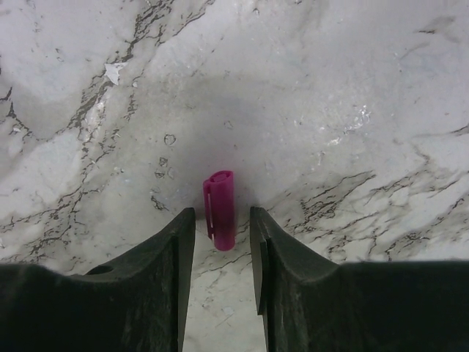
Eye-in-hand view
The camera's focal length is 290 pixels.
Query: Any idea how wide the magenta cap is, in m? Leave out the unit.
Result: 0.015
